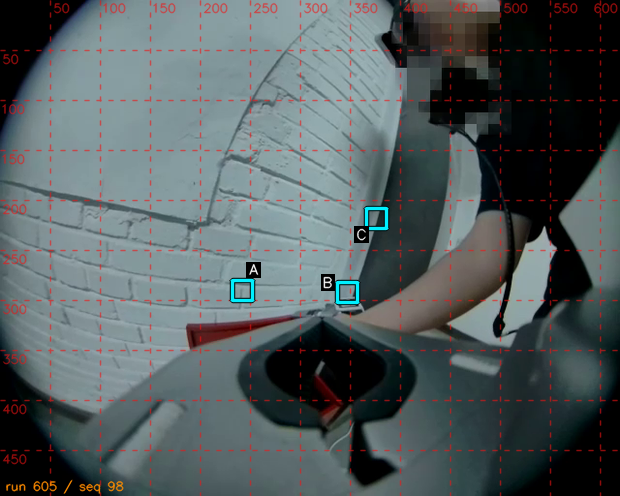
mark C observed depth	0.473 meters
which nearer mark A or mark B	mark A
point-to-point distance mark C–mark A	0.456 meters
